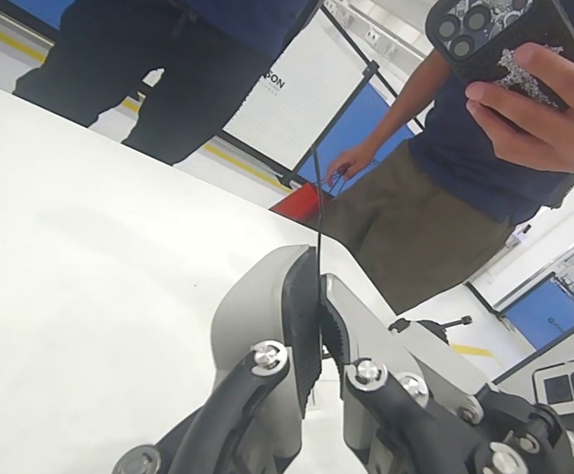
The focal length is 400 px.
quick q: the point at x=411, y=225 under 200 centimeters from the cam? Answer yes or no.
Yes.
What distance separates the point at x=79, y=189 from the camera?
34.3 centimeters.
So how far is the point at x=249, y=299 from the point at x=455, y=228?
Around 67.0 centimeters.
If I'm looking through this camera, how far away is the point at x=455, y=228?
Depth: 69.4 centimeters.
From the camera's point of view, which is nearer: the point at x=249, y=299 or the point at x=481, y=251?
The point at x=249, y=299, it seems.
Is the separation between the point at x=123, y=63 and the camera under 60 centimeters? Answer yes or no.
No.
Say the depth of the point at x=14, y=360.
It's about 20.6 centimeters away.
